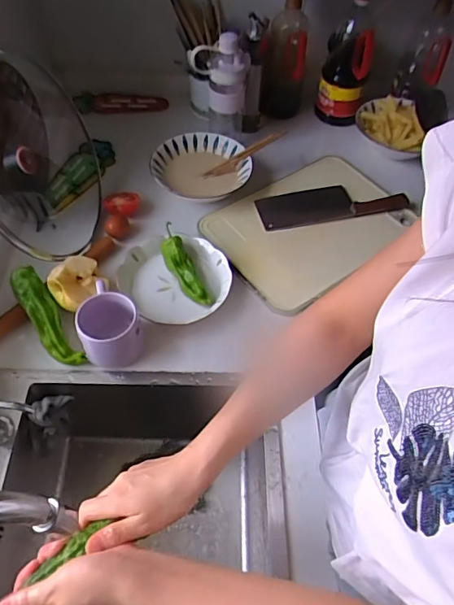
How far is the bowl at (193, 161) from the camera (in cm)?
98.1
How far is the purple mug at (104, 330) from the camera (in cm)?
73.1
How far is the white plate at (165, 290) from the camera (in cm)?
82.8
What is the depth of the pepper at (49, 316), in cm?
75.2
